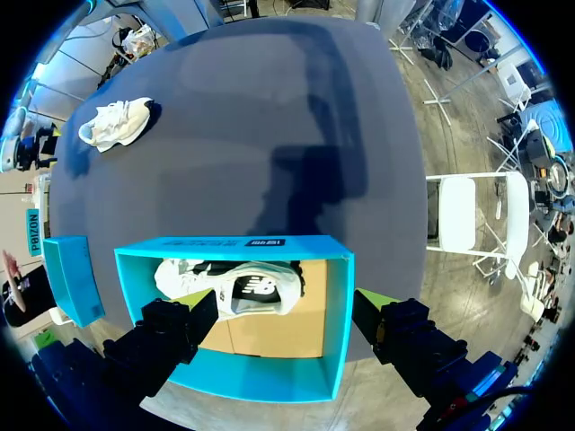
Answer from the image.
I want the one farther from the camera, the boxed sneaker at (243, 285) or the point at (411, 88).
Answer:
The point at (411, 88)
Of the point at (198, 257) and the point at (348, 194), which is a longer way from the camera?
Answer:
The point at (348, 194)
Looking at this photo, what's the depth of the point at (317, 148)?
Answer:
Approximately 0.340 meters
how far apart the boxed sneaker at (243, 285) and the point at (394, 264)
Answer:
Approximately 0.307 meters
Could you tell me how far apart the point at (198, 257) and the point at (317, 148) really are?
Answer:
Approximately 0.278 meters
